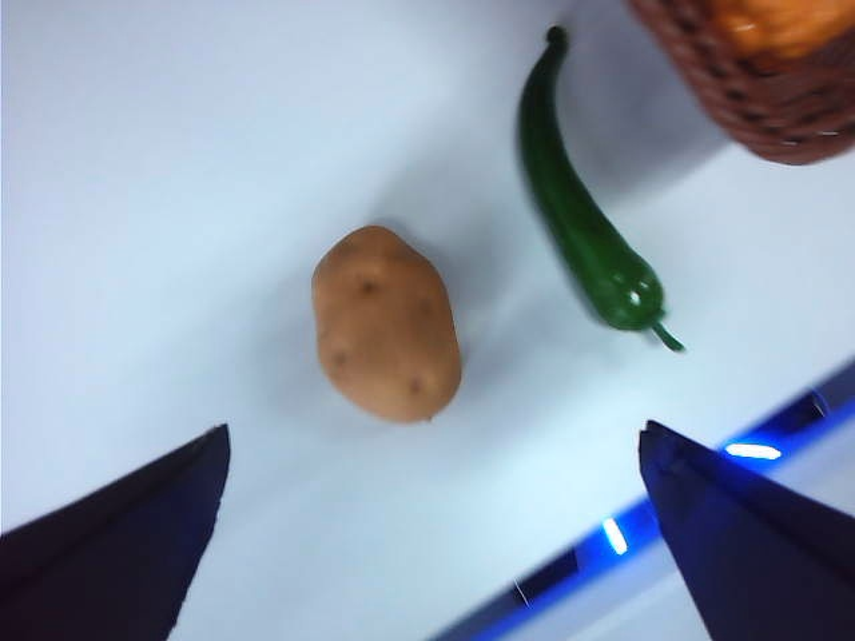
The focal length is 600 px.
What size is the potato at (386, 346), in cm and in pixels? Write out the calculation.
Physical size ≈ 9.1 cm
Edges: (363, 227), (402, 422)
Apparent size = √((402 − 363)² + (422 − 227)²) = 199 px
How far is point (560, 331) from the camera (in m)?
0.307
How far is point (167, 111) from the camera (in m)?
0.342
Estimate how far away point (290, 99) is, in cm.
33.4
